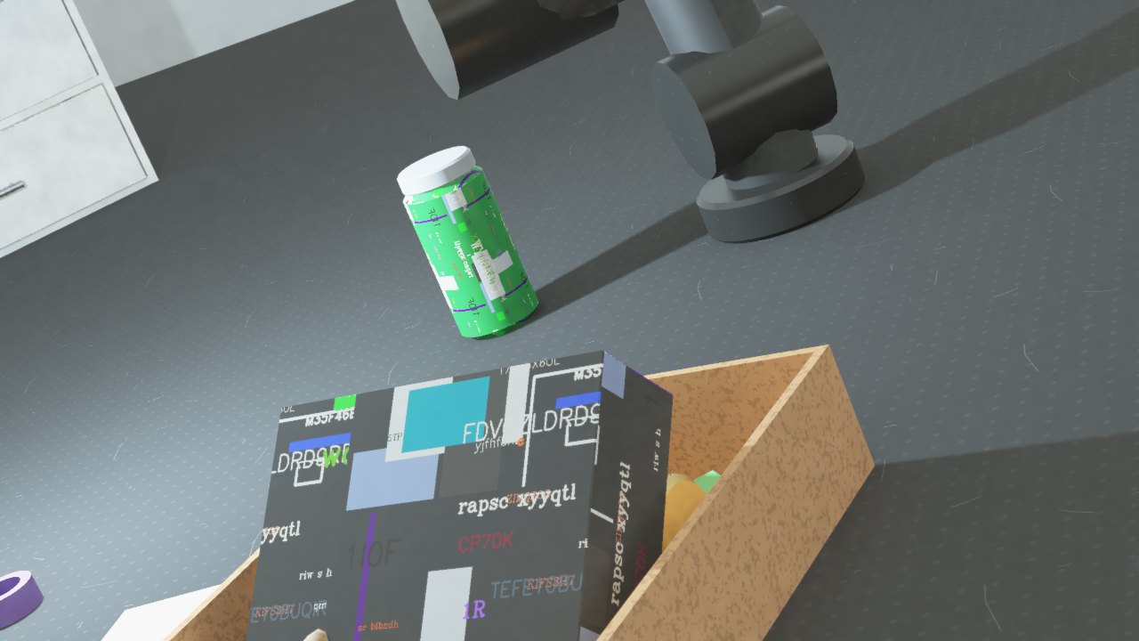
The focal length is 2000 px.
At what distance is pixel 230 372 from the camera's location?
176.5 cm

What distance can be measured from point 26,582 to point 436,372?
13.47 inches

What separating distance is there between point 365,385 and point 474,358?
0.10 meters

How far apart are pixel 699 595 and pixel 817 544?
0.398 ft

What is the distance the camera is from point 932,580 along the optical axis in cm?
94.6

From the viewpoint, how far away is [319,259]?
2.03 meters

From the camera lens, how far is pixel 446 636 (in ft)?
3.10

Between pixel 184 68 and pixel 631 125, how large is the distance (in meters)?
2.11

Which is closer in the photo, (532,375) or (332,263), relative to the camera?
(532,375)

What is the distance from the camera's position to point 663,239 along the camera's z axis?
1.62 metres

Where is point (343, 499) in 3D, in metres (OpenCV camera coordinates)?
(-0.115, 0.091, 1.019)

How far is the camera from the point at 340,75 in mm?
3097

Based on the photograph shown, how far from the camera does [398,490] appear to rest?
1.00 meters

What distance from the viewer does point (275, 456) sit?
1.06 metres

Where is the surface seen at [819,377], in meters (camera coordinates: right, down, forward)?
(0.131, 0.030, 1.048)

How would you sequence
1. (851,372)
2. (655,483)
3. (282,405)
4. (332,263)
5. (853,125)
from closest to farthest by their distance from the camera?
(655,483)
(851,372)
(282,405)
(853,125)
(332,263)

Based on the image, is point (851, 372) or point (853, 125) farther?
point (853, 125)

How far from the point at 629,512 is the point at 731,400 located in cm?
16.9

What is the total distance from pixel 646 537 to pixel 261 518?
49.6 cm

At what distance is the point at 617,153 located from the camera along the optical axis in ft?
6.40

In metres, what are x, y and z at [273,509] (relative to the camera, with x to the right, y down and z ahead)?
(-0.155, 0.099, 1.046)

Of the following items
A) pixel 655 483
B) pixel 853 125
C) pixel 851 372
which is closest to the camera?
pixel 655 483

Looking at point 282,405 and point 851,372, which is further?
point 282,405
